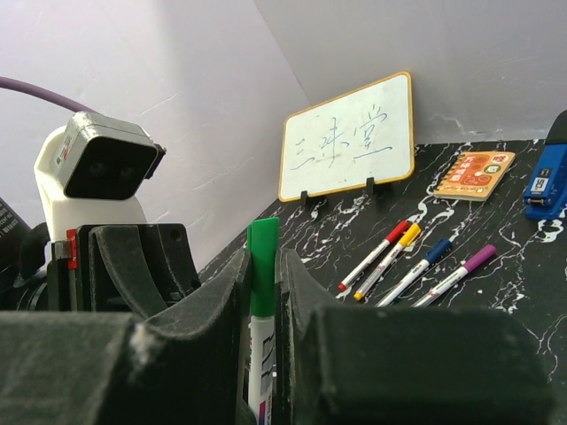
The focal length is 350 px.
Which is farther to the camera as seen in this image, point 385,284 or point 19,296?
point 385,284

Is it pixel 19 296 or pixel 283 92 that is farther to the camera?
pixel 283 92

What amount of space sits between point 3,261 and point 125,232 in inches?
3.45

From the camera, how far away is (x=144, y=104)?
2.285 ft

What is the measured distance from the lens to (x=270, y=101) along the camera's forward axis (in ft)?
2.744

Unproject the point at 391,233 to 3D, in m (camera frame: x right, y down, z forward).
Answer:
(0.156, 0.025, 0.507)

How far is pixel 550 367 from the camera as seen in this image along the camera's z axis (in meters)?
0.286

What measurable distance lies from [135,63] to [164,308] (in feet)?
2.147

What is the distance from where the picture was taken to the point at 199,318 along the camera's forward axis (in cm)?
7.3

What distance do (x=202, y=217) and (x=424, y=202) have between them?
1.560 ft

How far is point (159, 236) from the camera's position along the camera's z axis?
0.641 ft

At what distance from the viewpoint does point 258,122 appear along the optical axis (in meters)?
0.827

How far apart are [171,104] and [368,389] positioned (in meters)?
0.774

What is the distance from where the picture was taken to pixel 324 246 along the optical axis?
1.939 feet

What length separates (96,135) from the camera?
0.168 meters

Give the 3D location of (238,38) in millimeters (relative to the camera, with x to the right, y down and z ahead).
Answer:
(-102, -397, 775)

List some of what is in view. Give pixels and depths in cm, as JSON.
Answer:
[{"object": "cap", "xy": [263, 257], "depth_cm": 14.4}, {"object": "purple-capped pen", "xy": [456, 277], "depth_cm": 39.2}, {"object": "yellow-capped pen", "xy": [387, 262], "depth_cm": 47.0}, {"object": "blue-capped pen", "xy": [415, 274], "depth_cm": 42.9}]

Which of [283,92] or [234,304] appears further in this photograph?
[283,92]
